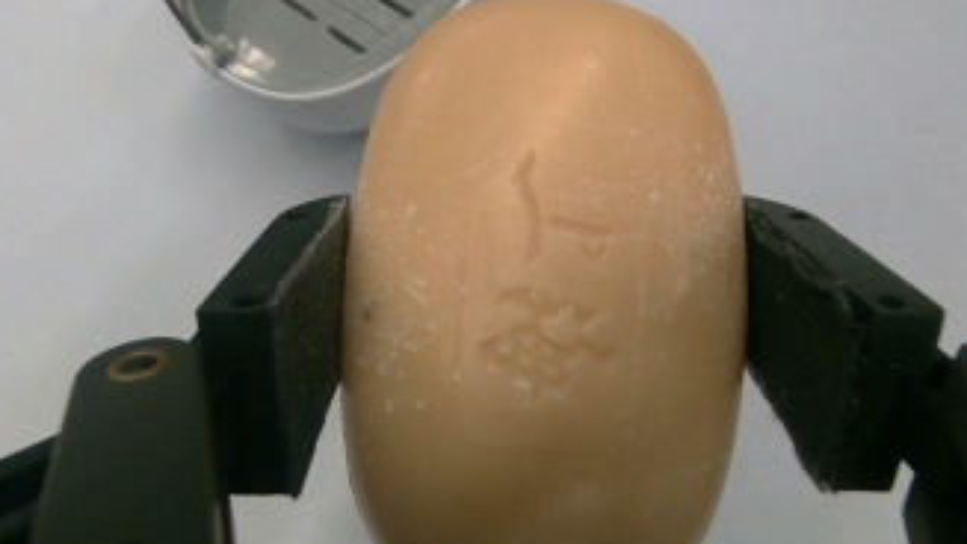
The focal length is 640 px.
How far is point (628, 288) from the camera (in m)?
0.082
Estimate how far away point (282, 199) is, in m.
0.205
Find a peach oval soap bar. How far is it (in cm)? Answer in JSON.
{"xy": [545, 291], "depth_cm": 8.1}
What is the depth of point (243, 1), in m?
0.179
